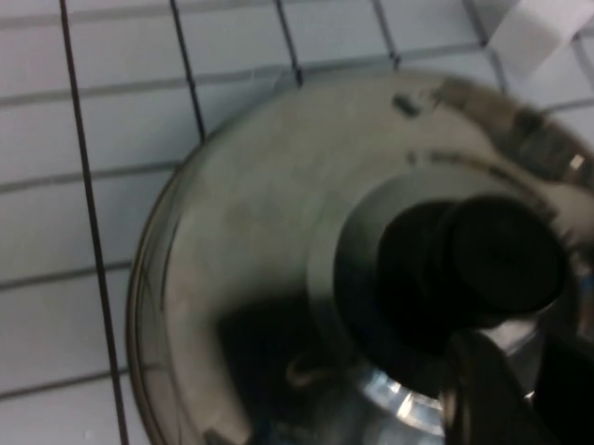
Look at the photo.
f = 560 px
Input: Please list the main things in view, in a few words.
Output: Metal lid, black knob, white tiled surface
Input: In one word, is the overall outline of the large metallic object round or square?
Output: Round
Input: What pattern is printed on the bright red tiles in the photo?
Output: The tiles are not bright red; they are whitish with dark lines between them.
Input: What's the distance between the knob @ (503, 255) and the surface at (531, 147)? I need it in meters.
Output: Approximately 0.126 meters.
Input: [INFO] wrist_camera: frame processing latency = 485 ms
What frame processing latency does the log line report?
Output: The log line reports a frame processing latency of 485 ms.
